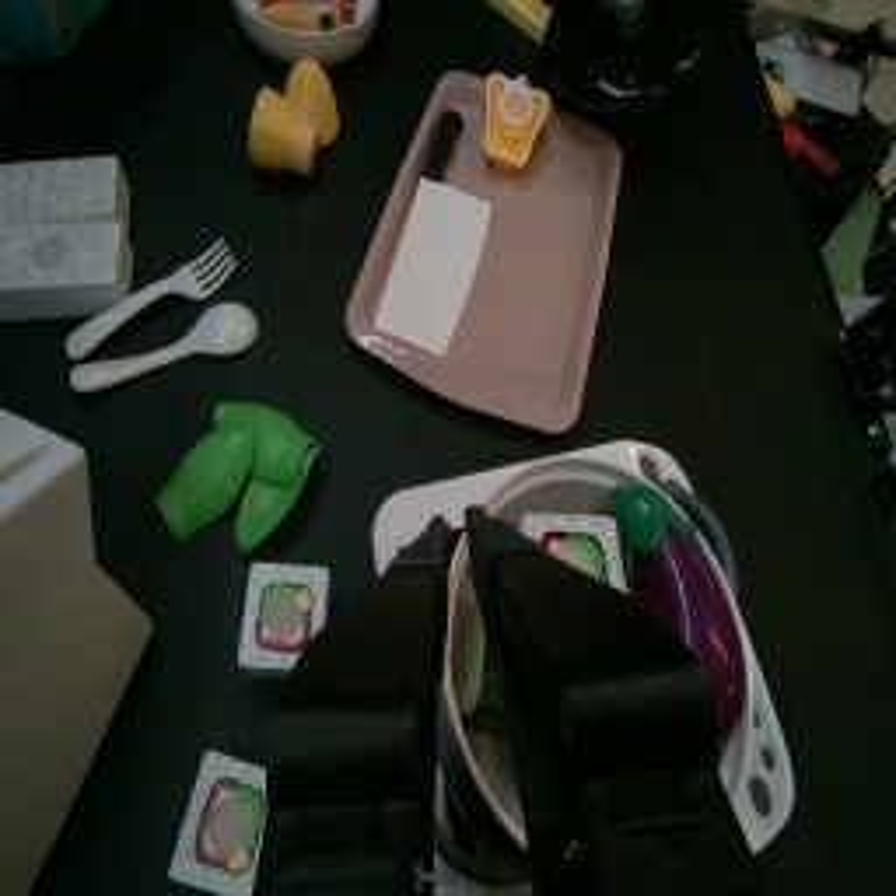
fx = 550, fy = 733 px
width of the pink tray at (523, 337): 16.4 centimetres
